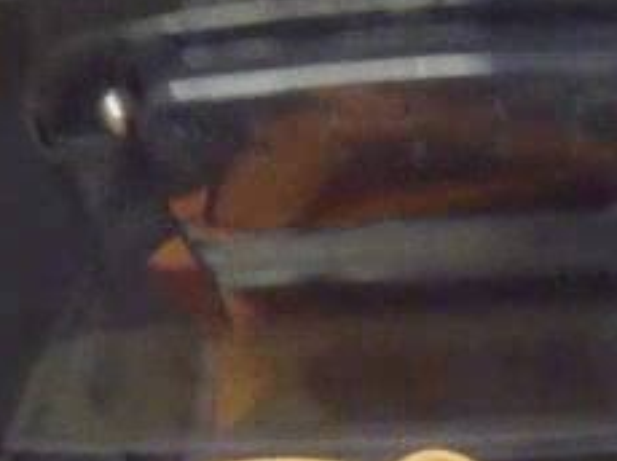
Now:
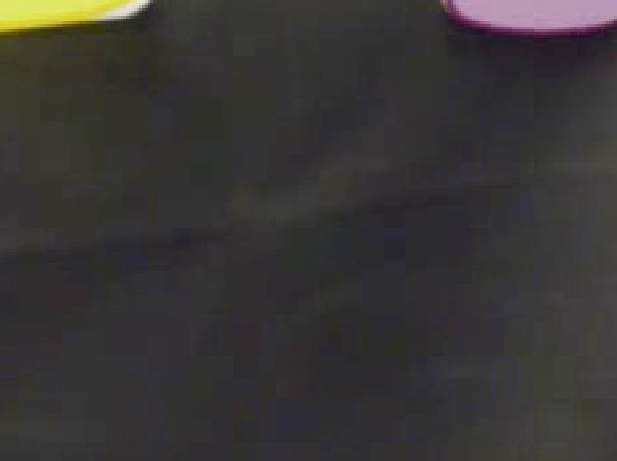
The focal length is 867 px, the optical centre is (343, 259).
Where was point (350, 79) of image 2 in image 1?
out of view
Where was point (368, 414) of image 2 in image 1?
hidden
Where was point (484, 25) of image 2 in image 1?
out of view
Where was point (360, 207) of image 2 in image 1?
out of view
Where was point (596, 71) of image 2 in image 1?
out of view
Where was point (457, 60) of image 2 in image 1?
out of view
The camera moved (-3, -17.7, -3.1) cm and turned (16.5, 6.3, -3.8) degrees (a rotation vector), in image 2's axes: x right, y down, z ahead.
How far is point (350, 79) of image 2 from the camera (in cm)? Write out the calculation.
In image 1: out of view, so can't triangulate
Depth ≈ 54.2 cm
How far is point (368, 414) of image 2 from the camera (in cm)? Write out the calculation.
In image 1: hidden, so can't triangulate
Depth ≈ 69.9 cm
